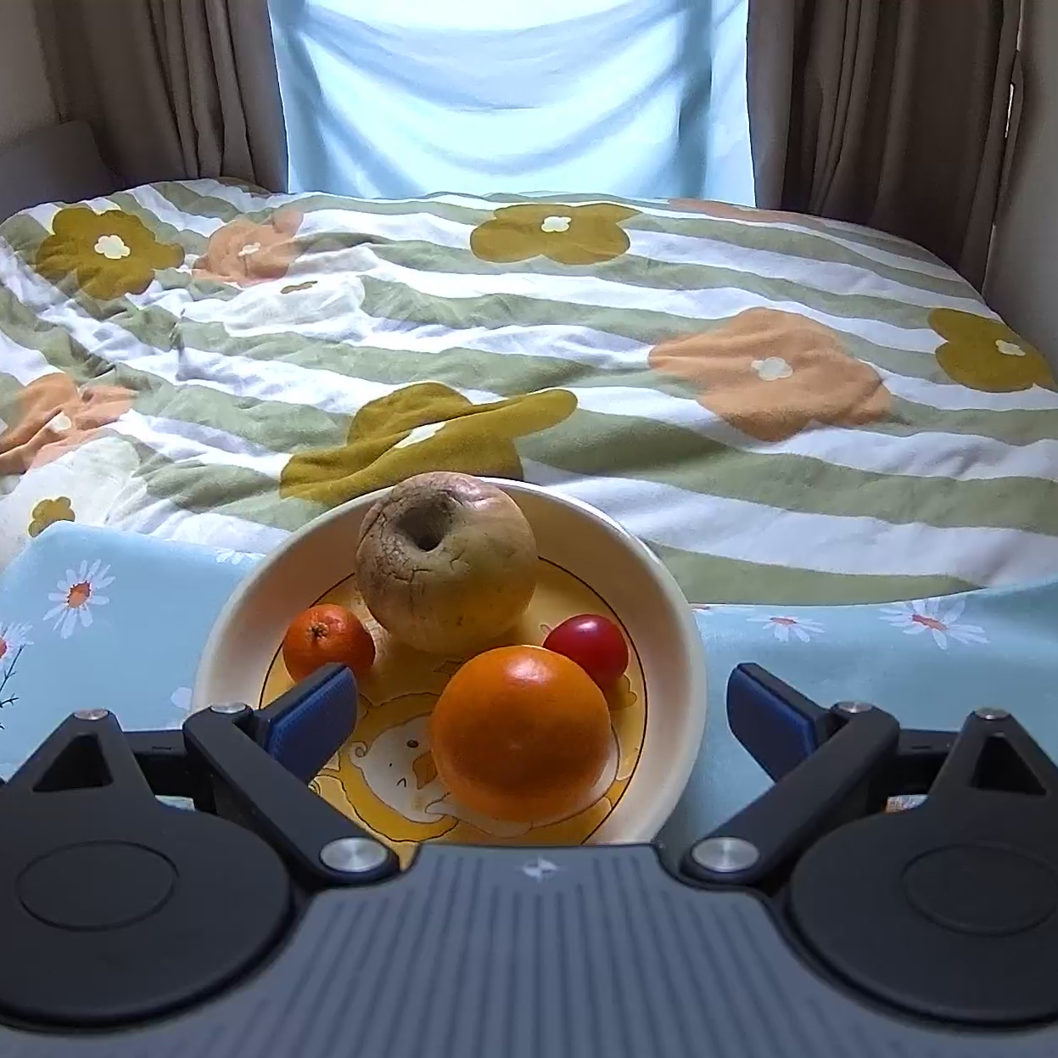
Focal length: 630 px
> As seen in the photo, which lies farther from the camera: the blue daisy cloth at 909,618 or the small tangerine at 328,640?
the blue daisy cloth
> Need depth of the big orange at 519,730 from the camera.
18.7 cm
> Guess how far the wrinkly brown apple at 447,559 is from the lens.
22.2 cm
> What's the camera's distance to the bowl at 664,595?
24.2 cm
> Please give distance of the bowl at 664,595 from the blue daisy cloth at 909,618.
14.6 cm
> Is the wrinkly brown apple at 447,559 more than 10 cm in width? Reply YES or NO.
NO
